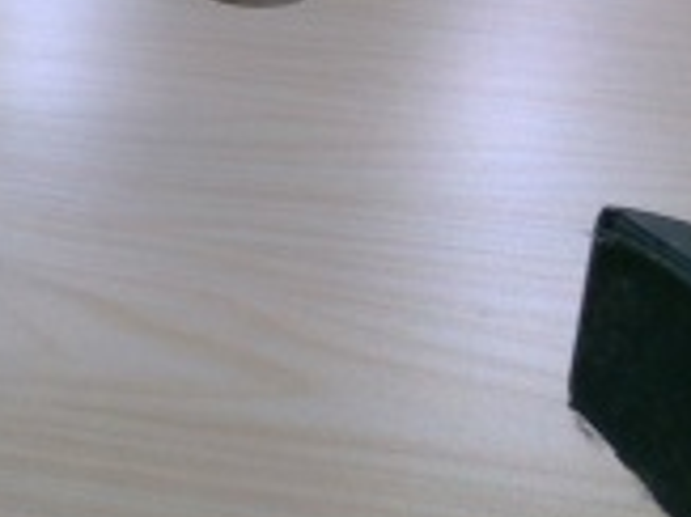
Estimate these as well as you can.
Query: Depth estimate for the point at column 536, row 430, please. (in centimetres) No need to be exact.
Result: Approximately 20 cm
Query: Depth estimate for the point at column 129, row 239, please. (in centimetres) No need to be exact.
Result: Approximately 24 cm
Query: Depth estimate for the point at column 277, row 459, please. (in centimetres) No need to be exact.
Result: Approximately 18 cm
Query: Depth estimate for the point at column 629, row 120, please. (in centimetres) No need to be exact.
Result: Approximately 34 cm
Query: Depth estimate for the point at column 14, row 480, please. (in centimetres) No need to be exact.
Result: Approximately 17 cm
